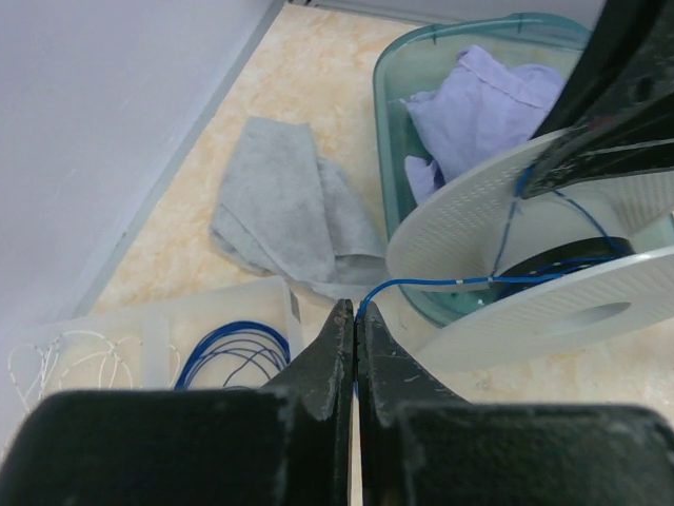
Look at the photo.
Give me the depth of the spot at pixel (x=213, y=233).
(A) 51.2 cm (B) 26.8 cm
(A) 51.2 cm
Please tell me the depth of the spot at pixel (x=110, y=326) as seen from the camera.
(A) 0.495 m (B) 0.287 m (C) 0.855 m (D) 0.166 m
(A) 0.495 m
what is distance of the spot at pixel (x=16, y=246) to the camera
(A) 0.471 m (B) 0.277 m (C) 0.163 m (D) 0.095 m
(A) 0.471 m
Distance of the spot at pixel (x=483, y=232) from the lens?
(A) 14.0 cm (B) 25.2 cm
(B) 25.2 cm
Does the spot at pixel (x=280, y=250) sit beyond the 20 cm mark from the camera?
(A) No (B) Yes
(B) Yes
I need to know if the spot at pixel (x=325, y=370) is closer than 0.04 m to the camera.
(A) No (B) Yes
(A) No
